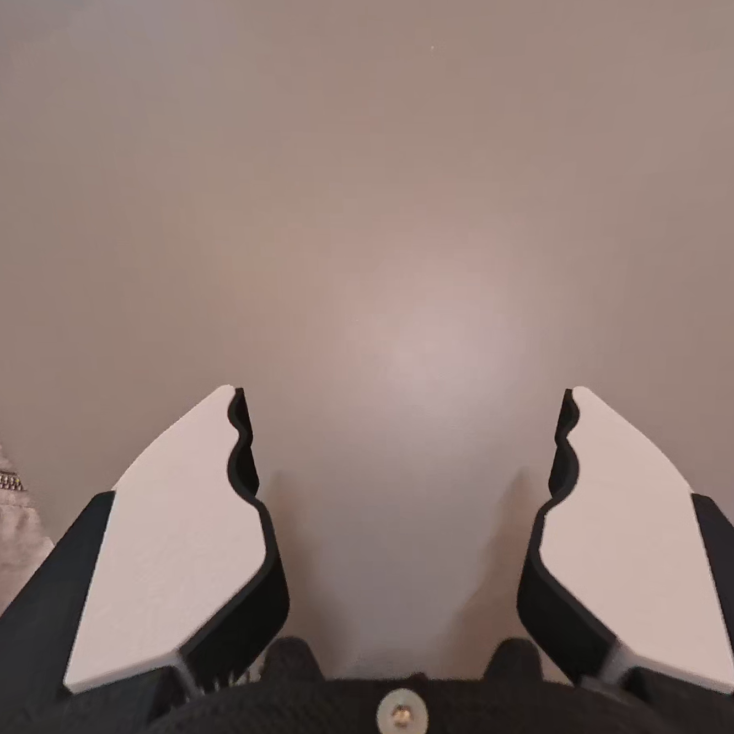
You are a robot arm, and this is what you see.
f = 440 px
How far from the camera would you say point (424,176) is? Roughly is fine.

Approx. 23 centimetres.

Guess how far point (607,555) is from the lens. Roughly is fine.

Approx. 7 centimetres.

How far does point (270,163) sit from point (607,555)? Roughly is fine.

Approx. 24 centimetres.

